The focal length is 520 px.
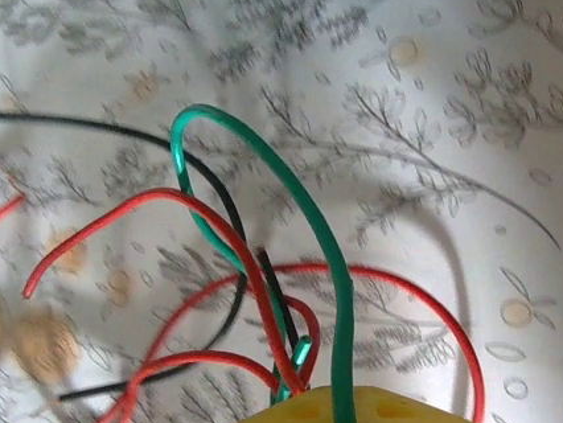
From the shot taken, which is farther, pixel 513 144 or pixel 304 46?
pixel 304 46

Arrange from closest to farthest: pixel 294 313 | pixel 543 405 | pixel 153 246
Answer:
pixel 543 405, pixel 294 313, pixel 153 246

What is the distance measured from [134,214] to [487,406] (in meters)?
0.138

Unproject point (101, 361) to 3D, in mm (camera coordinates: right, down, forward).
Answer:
(-67, 56, 200)

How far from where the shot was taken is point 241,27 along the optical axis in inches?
7.26

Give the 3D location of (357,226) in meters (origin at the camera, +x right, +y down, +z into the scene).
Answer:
(0.025, 0.005, 0.167)

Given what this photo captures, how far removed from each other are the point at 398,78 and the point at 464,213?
0.158 ft

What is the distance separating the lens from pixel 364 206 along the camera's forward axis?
166mm

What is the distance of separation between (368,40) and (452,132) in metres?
0.042

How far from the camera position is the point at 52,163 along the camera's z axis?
21.1 centimetres

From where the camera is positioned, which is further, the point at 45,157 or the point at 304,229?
the point at 45,157

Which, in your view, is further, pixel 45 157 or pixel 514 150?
pixel 45 157

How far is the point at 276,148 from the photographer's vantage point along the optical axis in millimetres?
178

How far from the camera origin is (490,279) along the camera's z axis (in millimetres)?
151

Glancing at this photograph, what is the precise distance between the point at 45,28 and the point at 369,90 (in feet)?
0.440

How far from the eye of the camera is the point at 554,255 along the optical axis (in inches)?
5.71

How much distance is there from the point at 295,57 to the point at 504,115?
2.82 inches

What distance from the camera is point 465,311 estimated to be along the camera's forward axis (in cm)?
15.4

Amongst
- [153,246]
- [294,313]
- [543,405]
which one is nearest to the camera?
[543,405]

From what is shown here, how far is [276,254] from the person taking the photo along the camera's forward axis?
177mm

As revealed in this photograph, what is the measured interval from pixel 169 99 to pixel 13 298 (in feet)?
0.334

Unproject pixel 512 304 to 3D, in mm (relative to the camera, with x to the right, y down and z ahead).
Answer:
(70, 28, 149)

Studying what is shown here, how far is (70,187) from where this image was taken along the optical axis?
208mm
